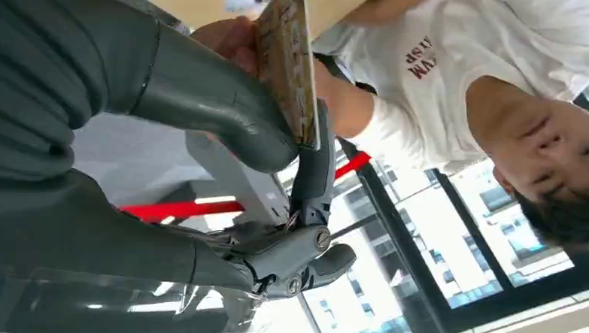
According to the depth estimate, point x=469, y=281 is 2.85 meters from the camera.
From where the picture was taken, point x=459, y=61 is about 0.60 meters away.
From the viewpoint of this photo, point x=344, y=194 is 3.47 meters away.
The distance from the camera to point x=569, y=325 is 2.59 meters.
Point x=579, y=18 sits 0.50 meters from the camera.
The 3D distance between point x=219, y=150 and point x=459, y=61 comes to 0.92 meters.
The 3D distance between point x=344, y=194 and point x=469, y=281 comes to 1.40 meters.
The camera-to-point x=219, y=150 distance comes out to 1.28 meters.
